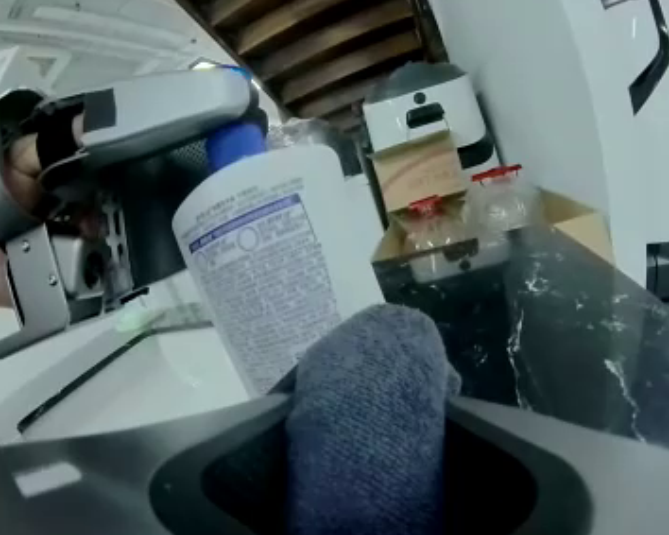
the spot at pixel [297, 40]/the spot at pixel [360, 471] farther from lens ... The spot at pixel [297, 40].
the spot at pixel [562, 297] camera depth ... 6.9in.
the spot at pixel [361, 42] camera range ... 66.5in.
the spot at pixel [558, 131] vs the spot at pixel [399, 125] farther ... The spot at pixel [399, 125].
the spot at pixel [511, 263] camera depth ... 10.2in.
